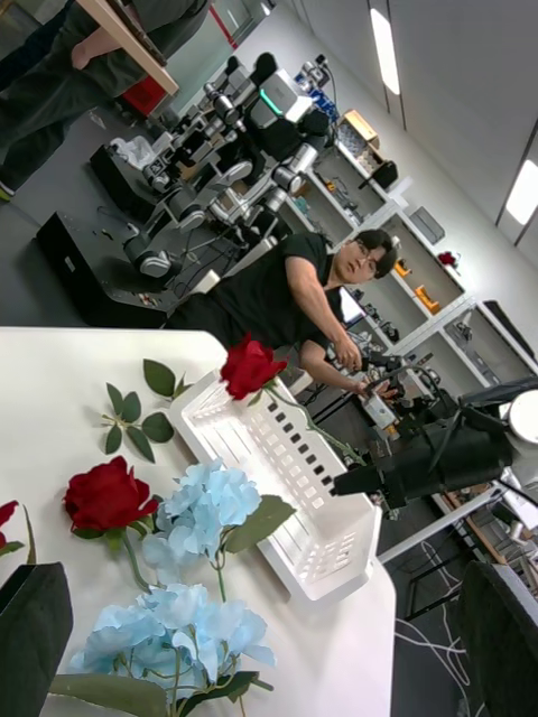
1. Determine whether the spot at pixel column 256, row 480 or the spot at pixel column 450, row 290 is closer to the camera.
Should be the spot at pixel column 256, row 480.
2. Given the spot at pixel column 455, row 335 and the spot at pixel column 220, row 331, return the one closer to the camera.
The spot at pixel column 220, row 331 is nearer the lens.
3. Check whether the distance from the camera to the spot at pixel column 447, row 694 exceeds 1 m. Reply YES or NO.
YES
